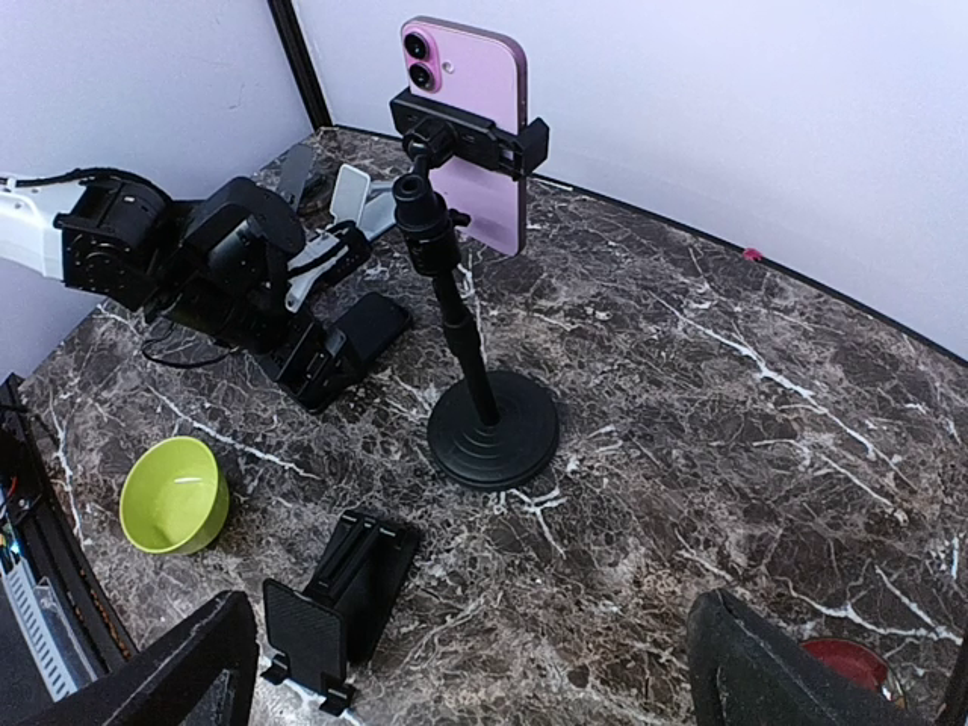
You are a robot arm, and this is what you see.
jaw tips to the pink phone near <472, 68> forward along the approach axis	190 mm
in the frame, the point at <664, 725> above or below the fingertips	below
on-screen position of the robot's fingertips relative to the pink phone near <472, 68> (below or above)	below
